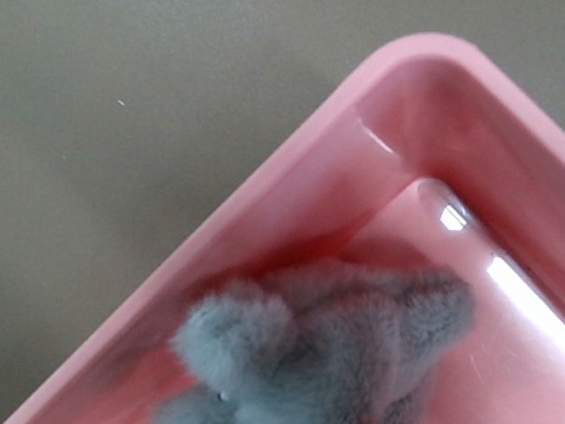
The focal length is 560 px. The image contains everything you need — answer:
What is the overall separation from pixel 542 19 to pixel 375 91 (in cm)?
11.5

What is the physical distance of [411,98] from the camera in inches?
4.57

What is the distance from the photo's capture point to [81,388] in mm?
123

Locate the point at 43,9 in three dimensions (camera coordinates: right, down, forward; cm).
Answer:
(-9.5, -8.2, 23.5)

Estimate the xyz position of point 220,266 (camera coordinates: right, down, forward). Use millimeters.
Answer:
(-13, 12, 124)

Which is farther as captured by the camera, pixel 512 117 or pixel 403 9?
pixel 403 9

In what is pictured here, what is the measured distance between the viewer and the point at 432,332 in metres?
0.145

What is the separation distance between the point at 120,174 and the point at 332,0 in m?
0.104

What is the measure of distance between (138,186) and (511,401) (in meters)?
0.156

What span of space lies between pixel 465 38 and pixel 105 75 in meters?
0.138

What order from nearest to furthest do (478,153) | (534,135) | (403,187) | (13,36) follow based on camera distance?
(534,135) → (478,153) → (403,187) → (13,36)

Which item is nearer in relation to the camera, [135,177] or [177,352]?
[177,352]

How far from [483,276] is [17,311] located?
18.1 cm

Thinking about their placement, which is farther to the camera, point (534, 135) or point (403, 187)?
point (403, 187)

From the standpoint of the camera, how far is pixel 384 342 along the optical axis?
0.132m

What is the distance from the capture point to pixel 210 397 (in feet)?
0.424

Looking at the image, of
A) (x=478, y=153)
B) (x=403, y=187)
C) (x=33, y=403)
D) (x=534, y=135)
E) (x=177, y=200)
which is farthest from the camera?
(x=177, y=200)

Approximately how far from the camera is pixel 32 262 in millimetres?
231

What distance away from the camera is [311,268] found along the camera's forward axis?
0.151m

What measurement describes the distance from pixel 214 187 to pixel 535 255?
4.54 inches

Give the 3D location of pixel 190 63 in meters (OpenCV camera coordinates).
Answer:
(-0.034, -0.056, 0.217)

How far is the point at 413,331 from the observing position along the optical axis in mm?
142

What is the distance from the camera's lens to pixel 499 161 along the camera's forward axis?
12.5 cm
